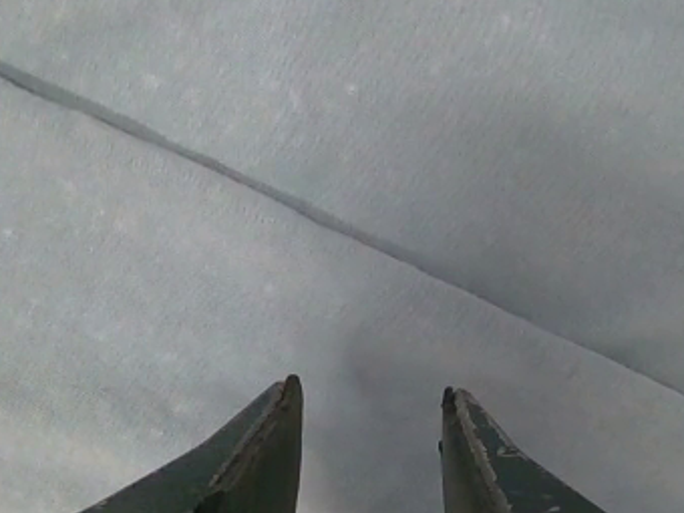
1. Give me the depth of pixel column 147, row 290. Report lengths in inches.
~7.1 in
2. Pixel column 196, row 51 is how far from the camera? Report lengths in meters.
~0.173 m
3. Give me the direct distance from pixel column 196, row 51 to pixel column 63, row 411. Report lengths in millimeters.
~88 mm
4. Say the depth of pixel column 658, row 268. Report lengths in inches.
~7.0 in
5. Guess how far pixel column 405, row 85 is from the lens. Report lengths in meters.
~0.172 m
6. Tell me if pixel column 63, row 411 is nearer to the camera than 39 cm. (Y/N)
Y
